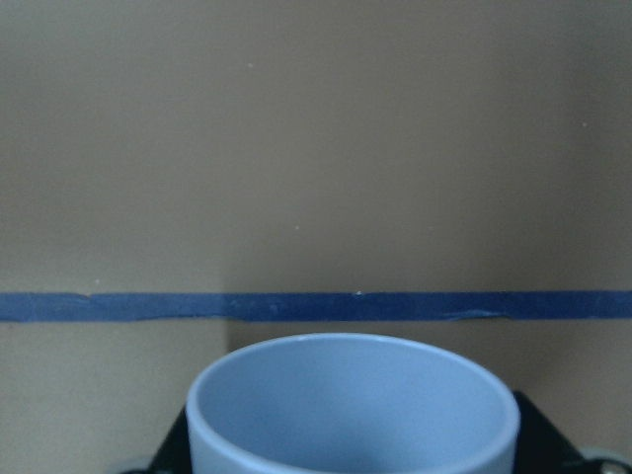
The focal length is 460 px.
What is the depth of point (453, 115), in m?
0.151
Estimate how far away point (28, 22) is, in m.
0.144
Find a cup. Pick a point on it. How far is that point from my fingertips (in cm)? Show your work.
Where the fingertips would meet: at (352, 403), depth ≈ 16.0 cm
Cup: at (310, 404), depth ≈ 14.5 cm
Ahead = object depth − fingertip depth = 14.5 − 16.0 = -1.5 cm
Right of the fingertips ≈ -1.4 cm
Down from the fingertips ≈ -0.5 cm
Distance = √(ahead² + right² + down²) = √((-1.5)² + (-1.4)² + (-0.5)²) = 2.1 cm
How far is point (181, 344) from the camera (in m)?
0.153
